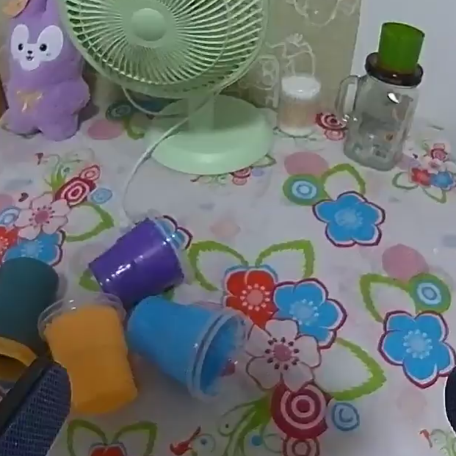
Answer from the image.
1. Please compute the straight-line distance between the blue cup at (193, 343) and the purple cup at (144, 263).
9.7 cm
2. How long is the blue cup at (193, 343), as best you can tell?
9.8 cm
